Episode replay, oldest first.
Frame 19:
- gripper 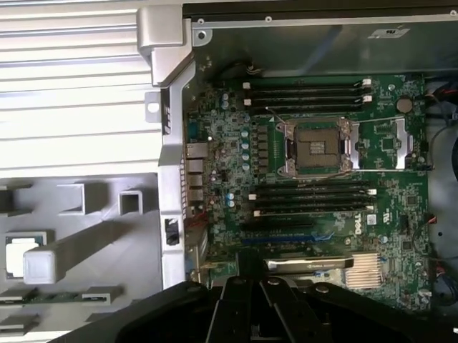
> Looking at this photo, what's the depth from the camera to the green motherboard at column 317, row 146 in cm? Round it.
~36 cm
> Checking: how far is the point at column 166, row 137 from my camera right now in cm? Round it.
~22 cm
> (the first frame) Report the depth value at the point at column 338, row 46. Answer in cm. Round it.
~27 cm
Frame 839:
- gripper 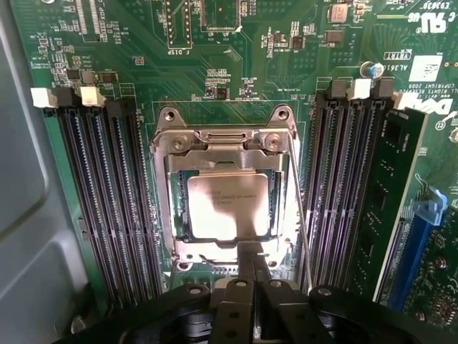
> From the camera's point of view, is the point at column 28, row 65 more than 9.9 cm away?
Yes
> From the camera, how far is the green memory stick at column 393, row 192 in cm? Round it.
~13 cm
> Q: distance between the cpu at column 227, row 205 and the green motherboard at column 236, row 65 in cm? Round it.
~7 cm
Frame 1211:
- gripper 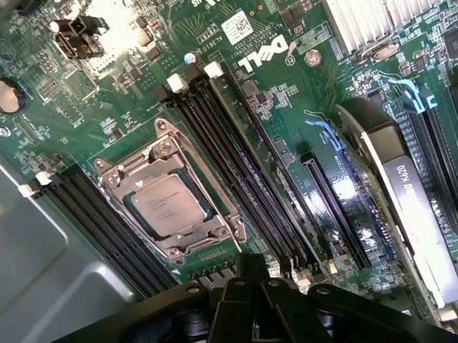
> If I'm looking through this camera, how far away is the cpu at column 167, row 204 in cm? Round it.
~19 cm
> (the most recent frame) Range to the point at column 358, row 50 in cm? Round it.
~14 cm
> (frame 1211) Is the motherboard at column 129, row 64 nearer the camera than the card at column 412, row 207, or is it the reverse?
The card
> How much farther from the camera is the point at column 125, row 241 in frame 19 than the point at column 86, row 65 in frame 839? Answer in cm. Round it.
24 cm
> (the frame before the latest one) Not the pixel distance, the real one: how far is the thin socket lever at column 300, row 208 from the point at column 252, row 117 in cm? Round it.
~6 cm
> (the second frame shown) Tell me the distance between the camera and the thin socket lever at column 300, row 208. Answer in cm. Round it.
~16 cm
